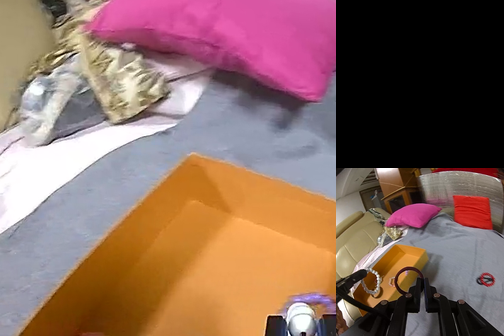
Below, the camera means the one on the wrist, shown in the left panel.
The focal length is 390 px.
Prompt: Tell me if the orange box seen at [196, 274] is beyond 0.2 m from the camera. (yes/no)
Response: Yes

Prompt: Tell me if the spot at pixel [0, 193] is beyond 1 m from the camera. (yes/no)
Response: No

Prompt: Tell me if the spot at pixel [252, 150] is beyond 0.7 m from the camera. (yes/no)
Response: No

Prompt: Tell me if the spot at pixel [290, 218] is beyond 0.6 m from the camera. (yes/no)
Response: No

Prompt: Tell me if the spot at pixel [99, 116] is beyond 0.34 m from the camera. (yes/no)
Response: Yes

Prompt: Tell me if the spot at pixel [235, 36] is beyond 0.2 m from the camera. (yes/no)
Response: Yes

